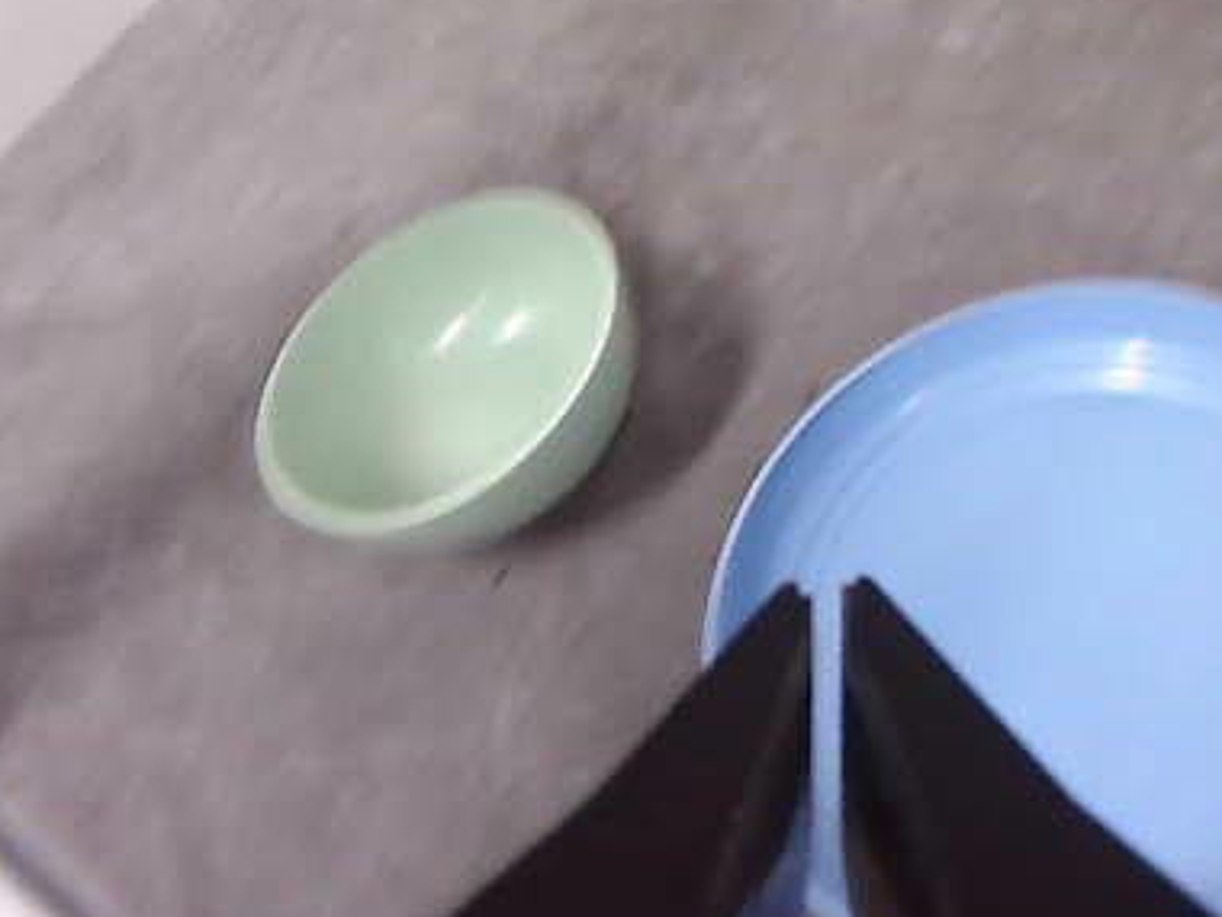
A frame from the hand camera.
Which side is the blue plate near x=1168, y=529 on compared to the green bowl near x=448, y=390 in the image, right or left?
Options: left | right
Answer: right
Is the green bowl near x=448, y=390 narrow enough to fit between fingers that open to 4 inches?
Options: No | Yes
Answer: No
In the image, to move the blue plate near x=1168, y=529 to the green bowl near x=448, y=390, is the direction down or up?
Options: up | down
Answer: up
